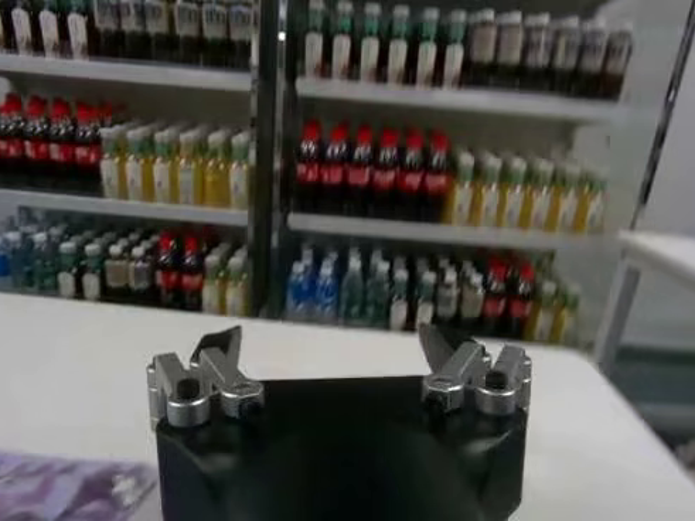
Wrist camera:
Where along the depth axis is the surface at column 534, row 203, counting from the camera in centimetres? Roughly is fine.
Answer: 129 cm.
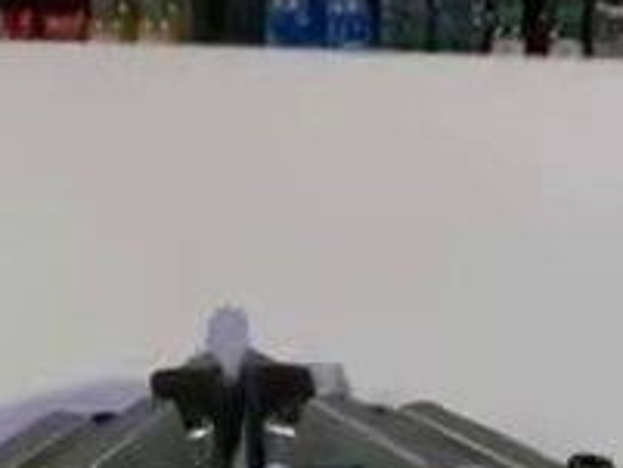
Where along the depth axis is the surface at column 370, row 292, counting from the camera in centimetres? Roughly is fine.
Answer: 39 cm.
